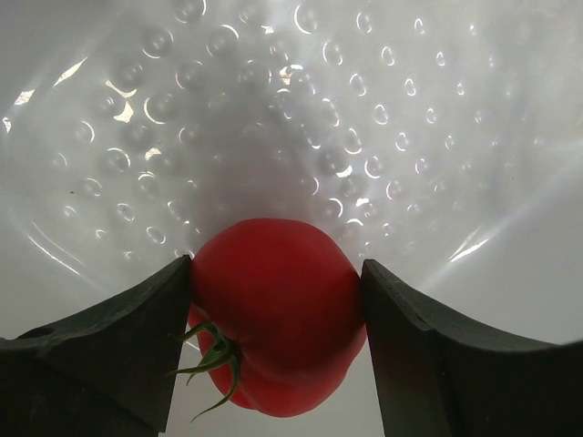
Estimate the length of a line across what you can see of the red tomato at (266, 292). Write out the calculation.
Actual size ≈ 7.3 cm
Endpoints: (265, 218), (269, 415)
Apparent size = sqrt((269 - 265)^2 + (415 - 218)^2) = 197 px
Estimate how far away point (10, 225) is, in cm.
16.6
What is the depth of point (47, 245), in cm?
17.2
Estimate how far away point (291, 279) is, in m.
0.124
